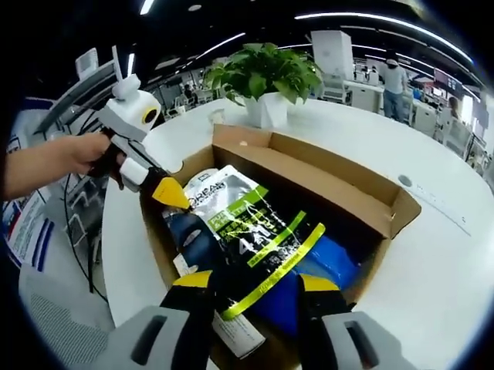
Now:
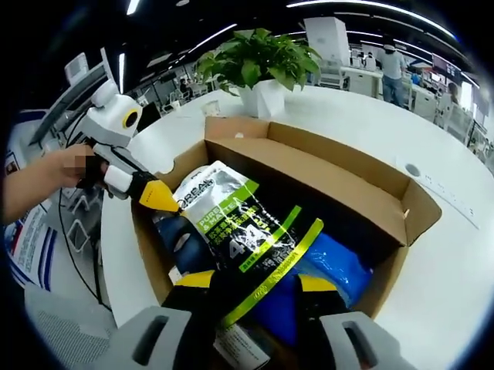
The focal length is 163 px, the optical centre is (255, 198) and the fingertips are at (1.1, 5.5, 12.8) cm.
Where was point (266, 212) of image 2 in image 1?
[274, 215]
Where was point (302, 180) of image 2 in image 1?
[307, 187]
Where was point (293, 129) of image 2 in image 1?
[294, 140]
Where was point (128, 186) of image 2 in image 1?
[143, 179]
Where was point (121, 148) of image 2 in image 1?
[137, 142]
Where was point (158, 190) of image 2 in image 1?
[171, 187]
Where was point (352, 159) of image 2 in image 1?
[348, 170]
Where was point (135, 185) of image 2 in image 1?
[149, 180]
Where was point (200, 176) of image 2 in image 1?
[210, 178]
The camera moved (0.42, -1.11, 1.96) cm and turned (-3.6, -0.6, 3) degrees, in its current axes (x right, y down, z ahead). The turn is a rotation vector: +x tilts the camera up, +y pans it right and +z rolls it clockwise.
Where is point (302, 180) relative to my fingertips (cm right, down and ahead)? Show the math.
Match in image 1: (307, 187)
Lens distortion: small
Without the rotation = (307, 187) rotated by (3.6, 0.6, -3) degrees = (308, 174)
Shift in x = 308 - 302 = 6 px, too small to triangulate
Depth ≈ 14.0 cm
Right of the camera ≈ 4.2 cm
Down from the camera ≈ -1.6 cm
Offset = (right, down, depth) - fingertips = (4.2, -1.6, 14.0) - (1.1, 5.5, 12.8) = (3.1, -7.1, 1.2) cm
If I closed now, would that point be between the fingertips? no
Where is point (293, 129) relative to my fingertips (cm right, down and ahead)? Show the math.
Match in image 1: (294, 140)
Lens distortion: small
Without the rotation = (294, 140) rotated by (3.6, 0.6, -3) degrees = (293, 126)
Shift in y = 126 - 129 = -3 px, too small to triangulate
Depth ≈ 29.0 cm
Right of the camera ≈ 7.5 cm
Down from the camera ≈ -13.5 cm
Offset = (right, down, depth) - fingertips = (7.5, -13.5, 29.0) - (1.1, 5.5, 12.8) = (6.4, -19.0, 16.2) cm
If I closed now, would that point be between the fingertips? no
